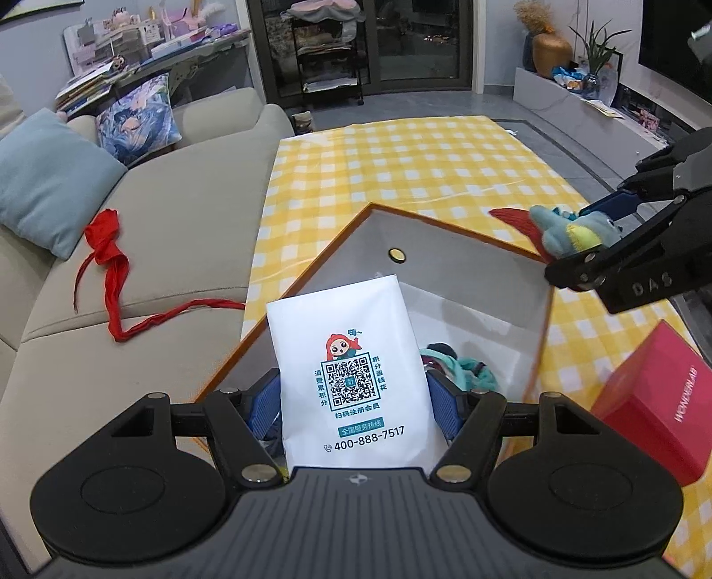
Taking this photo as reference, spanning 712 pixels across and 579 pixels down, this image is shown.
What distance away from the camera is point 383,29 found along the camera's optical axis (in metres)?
1.836

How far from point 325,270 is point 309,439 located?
0.211m

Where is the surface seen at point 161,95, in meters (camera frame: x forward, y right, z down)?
(0.806, -0.643, -0.660)

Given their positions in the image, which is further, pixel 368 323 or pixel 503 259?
pixel 503 259

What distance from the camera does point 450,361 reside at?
0.989 feet

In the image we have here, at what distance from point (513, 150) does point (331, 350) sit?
718 mm

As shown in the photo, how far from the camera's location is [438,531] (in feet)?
0.141

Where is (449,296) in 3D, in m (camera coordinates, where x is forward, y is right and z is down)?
(0.384, 0.110, 0.000)

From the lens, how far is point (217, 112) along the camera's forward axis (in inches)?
35.72

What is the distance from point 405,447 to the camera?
11.6 centimetres

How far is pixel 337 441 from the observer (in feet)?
0.388

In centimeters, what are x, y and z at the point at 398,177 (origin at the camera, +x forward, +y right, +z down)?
(58.3, 7.6, -21.9)

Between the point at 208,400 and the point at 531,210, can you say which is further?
the point at 531,210

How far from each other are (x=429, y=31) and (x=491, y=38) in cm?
48.0

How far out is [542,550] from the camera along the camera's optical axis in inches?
1.36

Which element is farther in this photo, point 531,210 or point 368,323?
point 531,210

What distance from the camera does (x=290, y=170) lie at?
634 millimetres

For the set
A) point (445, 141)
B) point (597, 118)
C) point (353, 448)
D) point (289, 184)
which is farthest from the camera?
point (597, 118)

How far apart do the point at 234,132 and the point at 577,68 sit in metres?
2.119

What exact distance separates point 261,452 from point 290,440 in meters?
0.059

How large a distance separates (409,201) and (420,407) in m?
0.458

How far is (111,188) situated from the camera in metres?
0.708

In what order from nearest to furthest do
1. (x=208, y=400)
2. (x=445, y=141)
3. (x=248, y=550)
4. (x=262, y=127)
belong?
(x=248, y=550) < (x=208, y=400) < (x=445, y=141) < (x=262, y=127)
